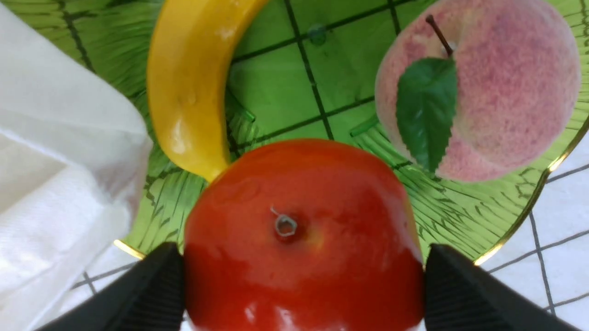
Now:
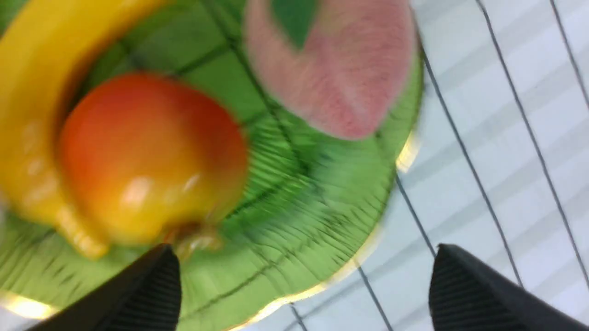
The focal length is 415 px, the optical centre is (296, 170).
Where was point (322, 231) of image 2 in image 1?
[439, 223]
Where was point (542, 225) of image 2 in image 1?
out of view
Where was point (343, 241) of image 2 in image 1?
[461, 236]
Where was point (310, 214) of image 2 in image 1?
[425, 202]
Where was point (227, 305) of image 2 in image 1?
hidden
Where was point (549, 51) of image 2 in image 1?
out of view
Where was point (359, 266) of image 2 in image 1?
hidden
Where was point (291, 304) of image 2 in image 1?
hidden
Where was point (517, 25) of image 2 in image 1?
out of view
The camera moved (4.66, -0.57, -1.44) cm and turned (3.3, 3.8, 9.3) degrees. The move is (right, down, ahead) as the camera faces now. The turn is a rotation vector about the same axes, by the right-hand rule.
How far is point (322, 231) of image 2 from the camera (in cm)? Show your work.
Same point in image 1: (439, 223)
Lens distortion: small
With the camera's turn undone = (439, 223) rotated by (-3.3, -3.8, -9.3) degrees = (418, 225)
Parallax in x = 418 - 322 = 96 px
Pixels from centre = 418 - 296 = 122 px
Depth = (focal length * move right - pixels from centre * move ahead) / parallax = (415 * 4.66 - 122 * (-1.44)) / 96 = (1933.9 - (-175.68)) / 96 = 2109.58 / 96 = 22.0 cm
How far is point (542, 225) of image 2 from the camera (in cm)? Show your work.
Same point in image 1: out of view, so can't triangulate
Estimated depth ≈ 27.3 cm
